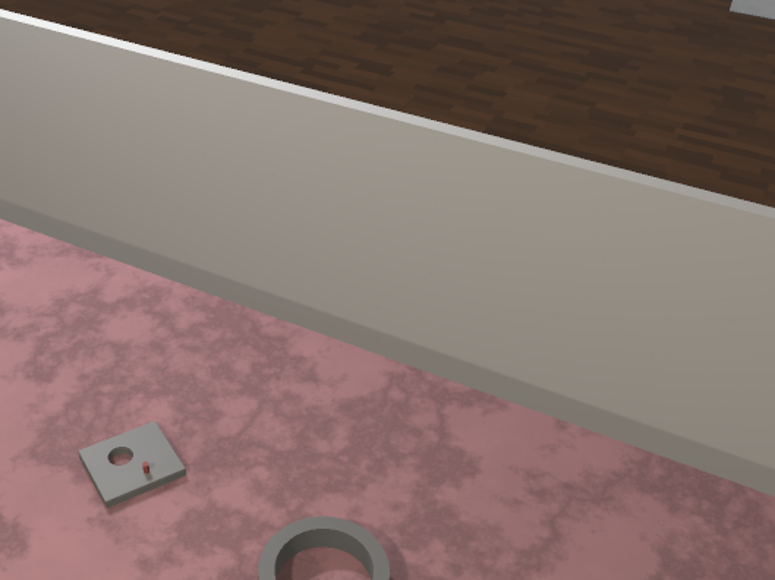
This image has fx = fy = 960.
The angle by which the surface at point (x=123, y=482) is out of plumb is 90°.
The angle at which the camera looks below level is 38°.
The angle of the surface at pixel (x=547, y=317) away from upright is 0°.
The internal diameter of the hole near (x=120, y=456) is 2.2 centimeters.
